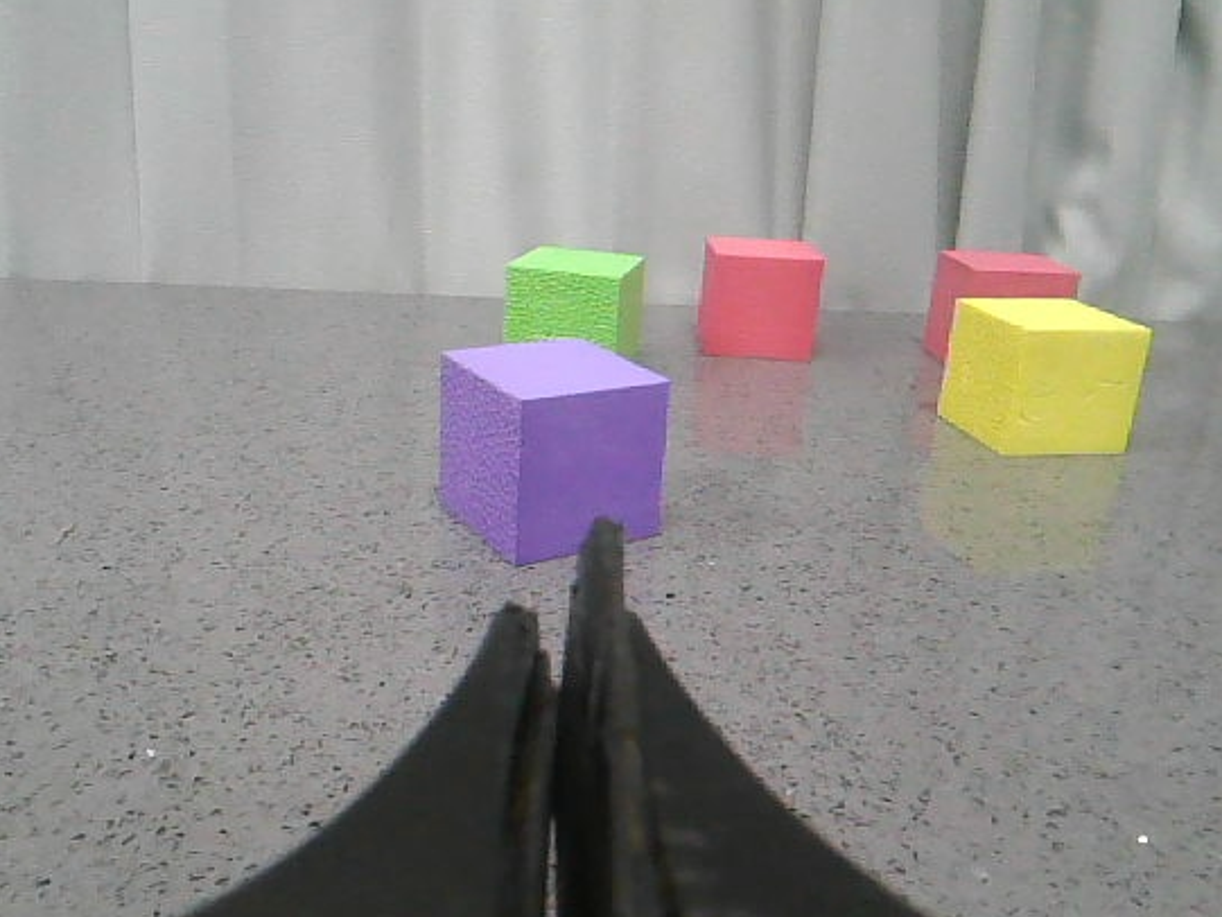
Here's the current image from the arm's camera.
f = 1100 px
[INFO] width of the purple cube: 8.1 centimetres
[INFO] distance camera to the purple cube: 36.0 centimetres
